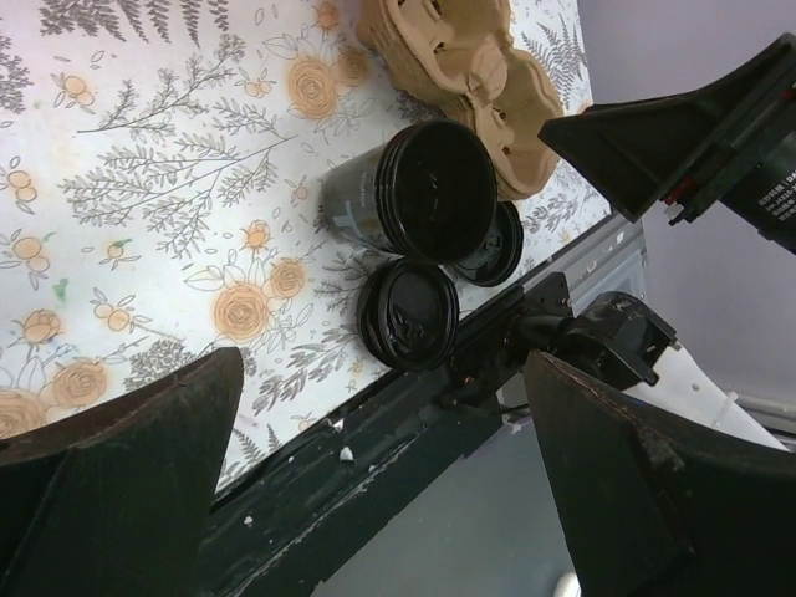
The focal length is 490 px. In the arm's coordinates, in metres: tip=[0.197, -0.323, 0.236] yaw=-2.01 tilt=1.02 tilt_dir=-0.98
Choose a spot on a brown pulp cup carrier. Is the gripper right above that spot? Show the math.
Brown pulp cup carrier: pixel (449, 52)
Going straight down, the gripper lands at: (174, 314)
Offset right in the image ≈ 0.190 m
Offset up in the image ≈ 0.200 m
Image right, in the arm's axes = (cos(yaw), sin(yaw)) = (cos(-2.01), sin(-2.01)) = (-0.425, -0.905)
Image up, in the arm's axes = (-sin(yaw), cos(yaw)) = (0.905, -0.425)
Move = offset right · image right + offset up · image up = 0.190 · (-0.425, -0.905) + 0.200 · (0.905, -0.425) = (0.100, -0.257) m
New position = tip + move = (0.197, -0.323) + (0.100, -0.257) = (0.297, -0.580) m
Length of the move = √(0.100² + (-0.257)²) = 0.276 m
Lined up (within 0.02 m)? 0.276 ≥ 0.02, so no
